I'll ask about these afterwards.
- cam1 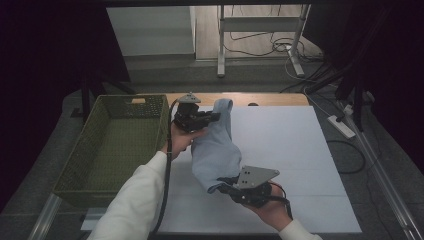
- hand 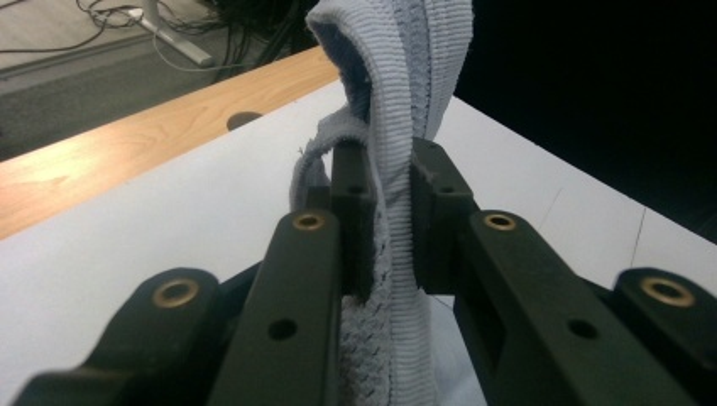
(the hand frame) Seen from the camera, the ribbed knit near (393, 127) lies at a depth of 3.9 in.
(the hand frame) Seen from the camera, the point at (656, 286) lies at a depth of 2.5 in.
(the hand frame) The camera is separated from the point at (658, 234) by 16.2 in.
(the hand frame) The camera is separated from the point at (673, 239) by 16.1 in.
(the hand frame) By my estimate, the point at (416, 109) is 4.6 in from the camera.
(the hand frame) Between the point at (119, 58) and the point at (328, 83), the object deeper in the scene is the point at (119, 58).
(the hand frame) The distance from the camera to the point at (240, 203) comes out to 12.4 in.
